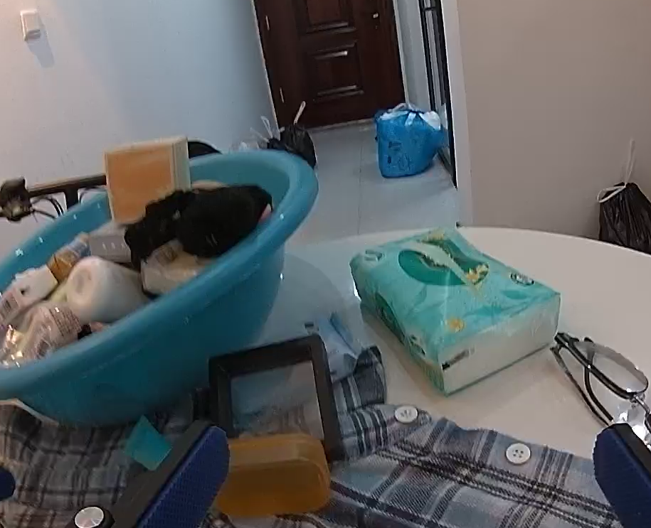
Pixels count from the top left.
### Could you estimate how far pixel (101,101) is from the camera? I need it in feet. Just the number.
4.6

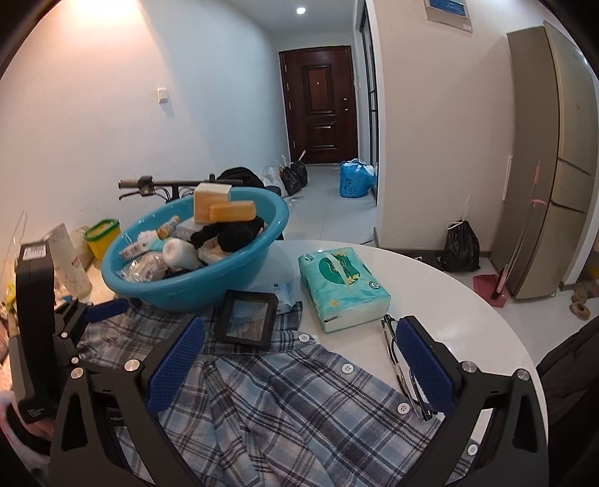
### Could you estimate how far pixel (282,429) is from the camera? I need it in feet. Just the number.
0.5

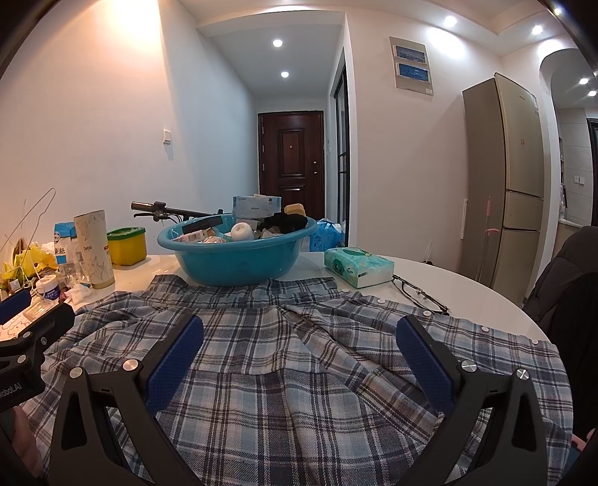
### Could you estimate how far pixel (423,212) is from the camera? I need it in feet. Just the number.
5.0

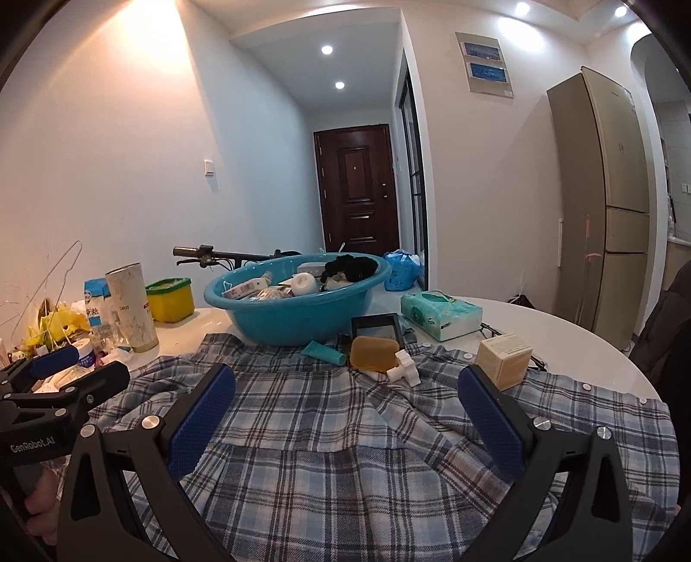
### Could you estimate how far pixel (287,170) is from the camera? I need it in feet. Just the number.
8.5

